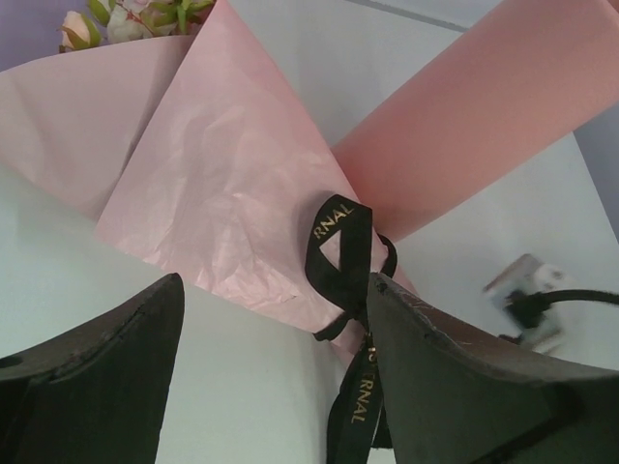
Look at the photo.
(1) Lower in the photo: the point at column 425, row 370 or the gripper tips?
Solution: The point at column 425, row 370.
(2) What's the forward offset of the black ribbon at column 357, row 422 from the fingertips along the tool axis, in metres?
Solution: Approx. 0.013 metres.
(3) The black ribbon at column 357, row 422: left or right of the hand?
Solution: Right.
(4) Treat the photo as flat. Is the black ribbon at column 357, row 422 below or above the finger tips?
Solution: Below.
